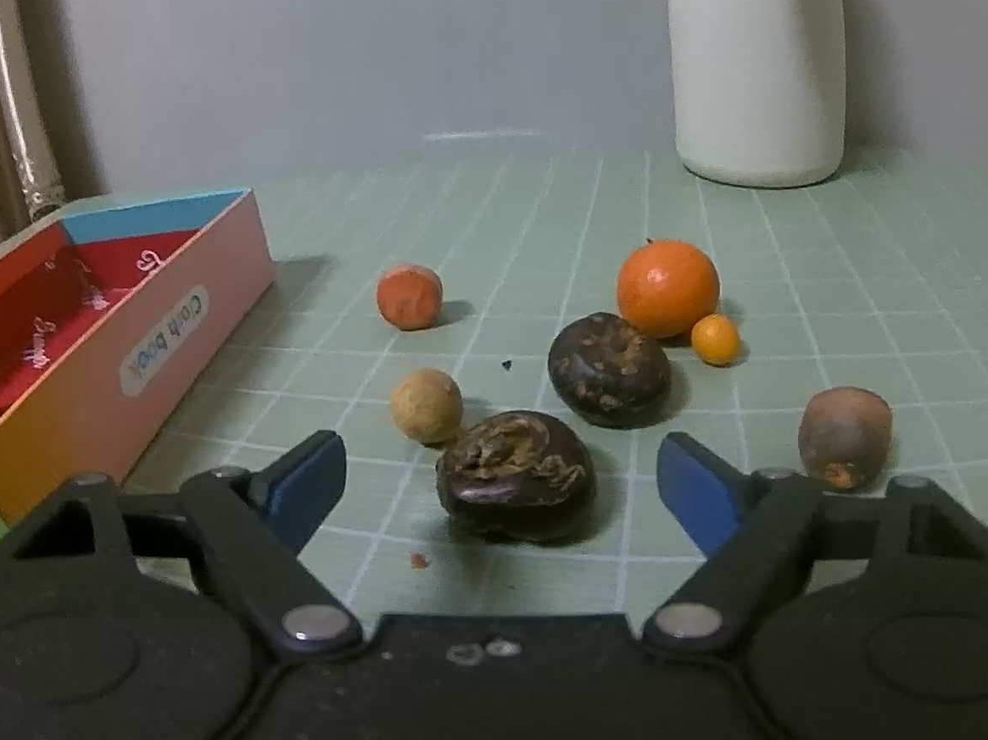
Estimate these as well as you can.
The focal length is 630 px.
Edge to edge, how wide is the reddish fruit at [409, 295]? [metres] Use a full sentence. The reddish fruit at [409, 295] is approximately 0.031 metres in width.
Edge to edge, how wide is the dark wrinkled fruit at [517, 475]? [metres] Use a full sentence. The dark wrinkled fruit at [517, 475] is approximately 0.046 metres in width.
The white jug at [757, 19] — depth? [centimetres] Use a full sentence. The white jug at [757, 19] is at a depth of 34.9 centimetres.
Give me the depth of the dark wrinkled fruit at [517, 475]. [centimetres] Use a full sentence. The range from the camera to the dark wrinkled fruit at [517, 475] is 16.7 centimetres.
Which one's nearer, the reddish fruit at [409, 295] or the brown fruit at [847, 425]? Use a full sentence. Between the reddish fruit at [409, 295] and the brown fruit at [847, 425], the one closer to the camera is the brown fruit.
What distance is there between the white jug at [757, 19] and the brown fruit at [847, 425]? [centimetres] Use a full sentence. In the real scene, the white jug at [757, 19] and the brown fruit at [847, 425] are separated by 29.0 centimetres, point to point.
